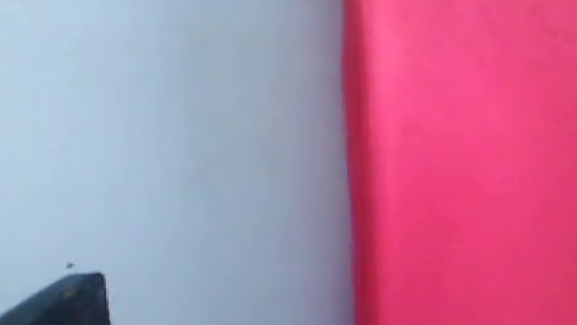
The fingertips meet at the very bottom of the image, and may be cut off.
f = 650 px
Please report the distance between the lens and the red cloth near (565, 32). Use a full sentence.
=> The depth of the red cloth near (565, 32) is 17.8 centimetres.
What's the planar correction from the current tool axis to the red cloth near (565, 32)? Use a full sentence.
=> In the wrist camera view, aligning the jaws with the red cloth near (565, 32) takes a move of 5.6 centimetres right and 3.9 centimetres up.
